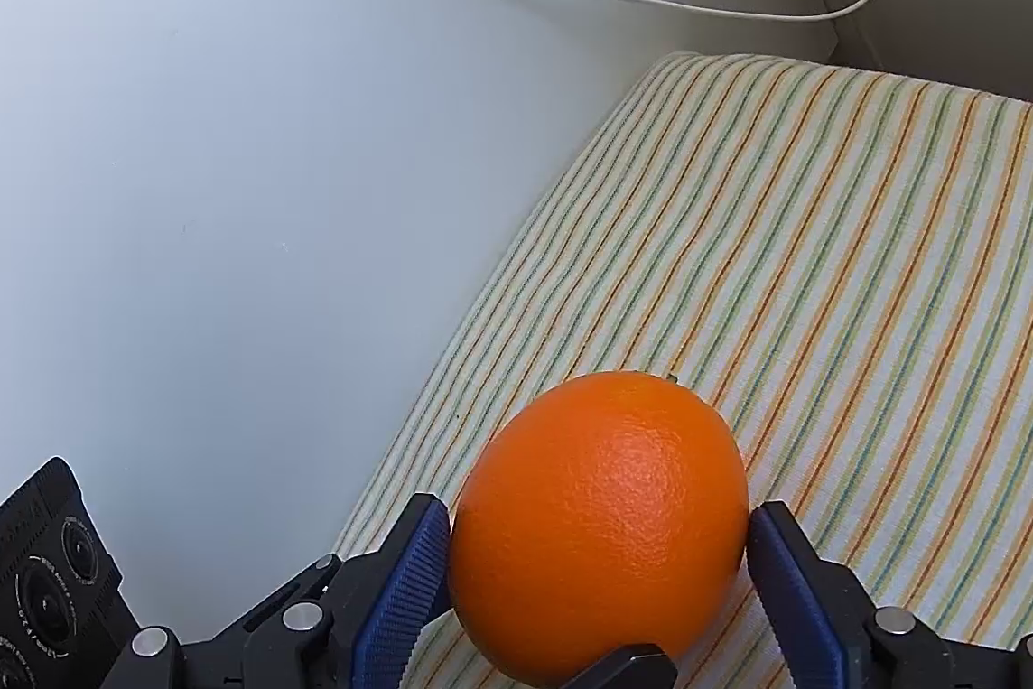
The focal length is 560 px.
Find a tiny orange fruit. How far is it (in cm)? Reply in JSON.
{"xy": [600, 522], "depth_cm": 9.6}
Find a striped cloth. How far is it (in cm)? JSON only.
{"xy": [1002, 343], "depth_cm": 9.6}
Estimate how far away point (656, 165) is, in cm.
17.8
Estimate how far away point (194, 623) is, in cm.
16.2
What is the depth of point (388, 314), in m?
0.177
